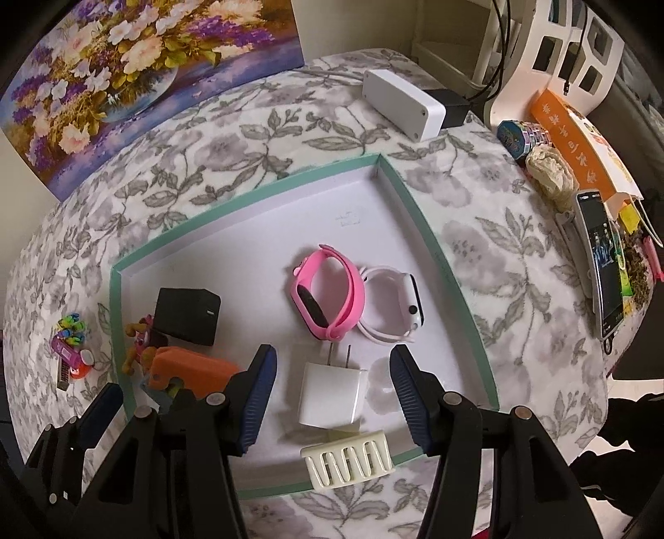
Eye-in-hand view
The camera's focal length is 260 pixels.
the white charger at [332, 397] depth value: 14.6 centimeters
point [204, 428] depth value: 6.1 centimeters
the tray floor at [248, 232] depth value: 21.3 centimeters
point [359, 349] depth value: 18.0 centimeters
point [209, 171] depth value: 24.4 centimeters
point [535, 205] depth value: 20.8 centimeters
